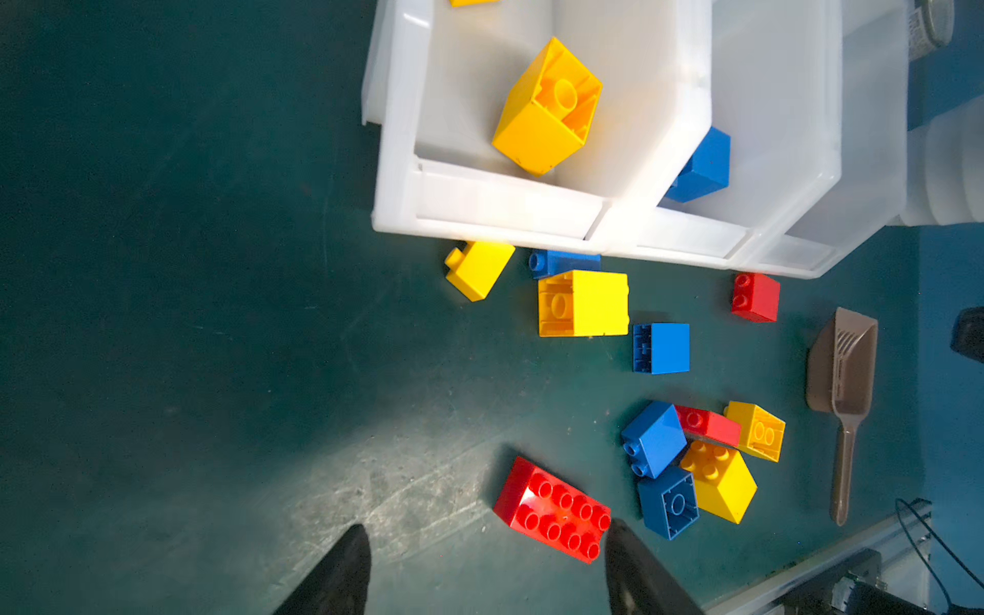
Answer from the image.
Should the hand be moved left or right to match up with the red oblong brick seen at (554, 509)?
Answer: right
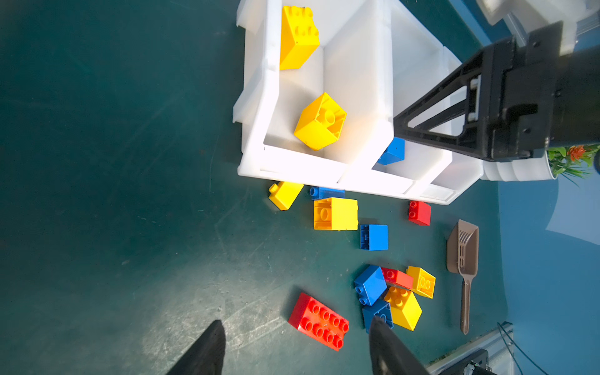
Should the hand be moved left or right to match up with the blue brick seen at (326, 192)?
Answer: right
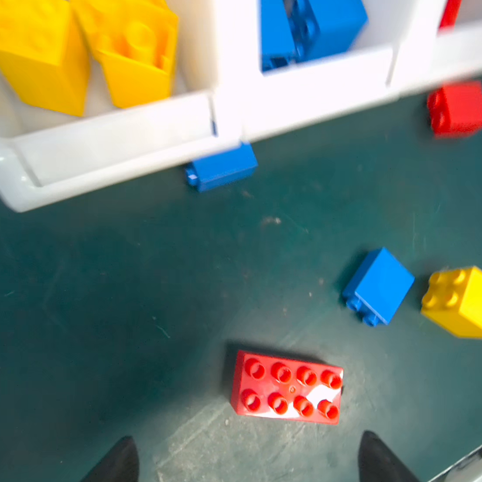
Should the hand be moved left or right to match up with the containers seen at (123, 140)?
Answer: left
